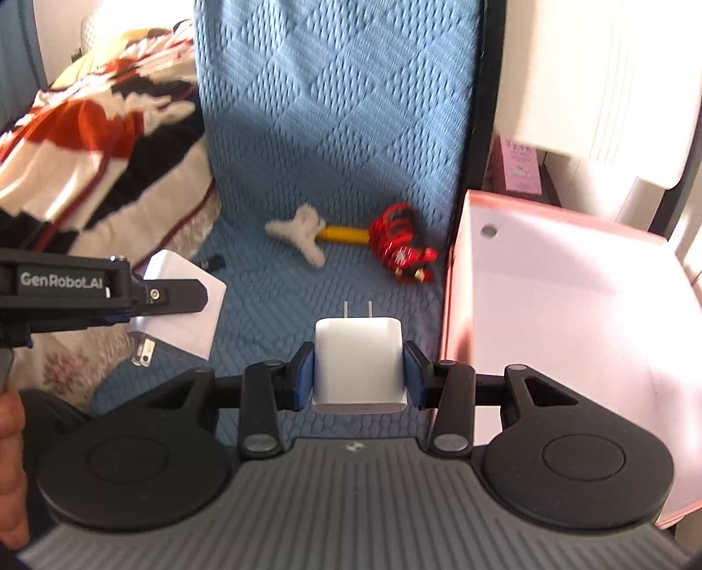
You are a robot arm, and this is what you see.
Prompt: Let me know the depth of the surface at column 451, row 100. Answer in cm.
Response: 29.2 centimeters.

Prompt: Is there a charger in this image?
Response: Yes.

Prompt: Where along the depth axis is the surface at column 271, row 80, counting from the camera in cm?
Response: 33.2 centimeters.

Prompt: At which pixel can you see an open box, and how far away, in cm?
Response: column 571, row 307, 35.1 centimeters

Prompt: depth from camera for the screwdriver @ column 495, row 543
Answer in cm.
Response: I can't spot any screwdriver.

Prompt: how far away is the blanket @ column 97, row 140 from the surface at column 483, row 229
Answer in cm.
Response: 47.6 centimeters.

